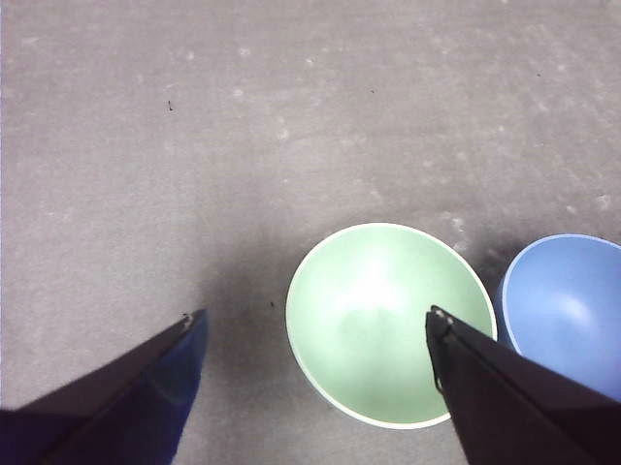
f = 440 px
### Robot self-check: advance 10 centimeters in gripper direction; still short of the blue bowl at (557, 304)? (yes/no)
yes

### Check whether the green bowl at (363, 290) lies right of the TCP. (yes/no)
yes

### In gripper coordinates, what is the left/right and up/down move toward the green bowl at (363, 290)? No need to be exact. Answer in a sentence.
Go 4 centimeters right and 11 centimeters down.

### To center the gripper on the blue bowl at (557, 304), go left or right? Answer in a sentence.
I'm going with right.

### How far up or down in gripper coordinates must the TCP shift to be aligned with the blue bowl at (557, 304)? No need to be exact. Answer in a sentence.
Move the gripper 13 centimeters down.

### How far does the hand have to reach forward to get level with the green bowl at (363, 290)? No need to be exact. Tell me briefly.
Estimated 23 centimeters.

